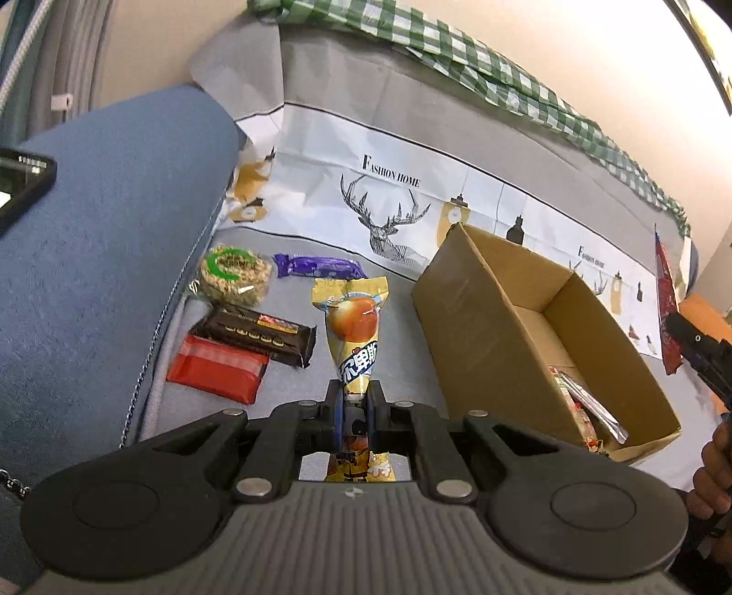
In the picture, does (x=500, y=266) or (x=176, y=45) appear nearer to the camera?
(x=500, y=266)

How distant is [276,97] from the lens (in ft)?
1.513

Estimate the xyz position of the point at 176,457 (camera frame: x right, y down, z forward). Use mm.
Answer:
(-41, 34, 64)

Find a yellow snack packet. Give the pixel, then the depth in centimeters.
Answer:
(353, 330), 13.4 centimeters

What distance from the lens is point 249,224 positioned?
46.8 centimetres

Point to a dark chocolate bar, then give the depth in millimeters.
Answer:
(256, 337), 311 millimeters

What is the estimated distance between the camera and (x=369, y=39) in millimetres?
475

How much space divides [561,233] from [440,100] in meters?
0.447

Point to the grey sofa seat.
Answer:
(293,389)

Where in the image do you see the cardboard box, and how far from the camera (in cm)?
(481, 330), 33.5 cm

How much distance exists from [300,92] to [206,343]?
1.482ft

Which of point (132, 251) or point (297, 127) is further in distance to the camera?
point (297, 127)

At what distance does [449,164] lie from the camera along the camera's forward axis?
2.040 feet

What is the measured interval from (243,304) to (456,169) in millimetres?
506

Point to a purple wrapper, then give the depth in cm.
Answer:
[320,267], 42.7 cm

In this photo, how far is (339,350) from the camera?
0.135 m

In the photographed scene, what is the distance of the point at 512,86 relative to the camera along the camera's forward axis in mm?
558

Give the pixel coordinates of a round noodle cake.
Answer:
[234,275]

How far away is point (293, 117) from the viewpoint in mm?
514

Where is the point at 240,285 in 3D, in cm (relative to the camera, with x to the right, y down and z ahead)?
(-12.1, -2.2, 34.4)

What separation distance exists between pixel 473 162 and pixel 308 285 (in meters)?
0.453

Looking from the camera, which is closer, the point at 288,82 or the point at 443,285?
the point at 443,285

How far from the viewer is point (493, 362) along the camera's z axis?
30.7 cm
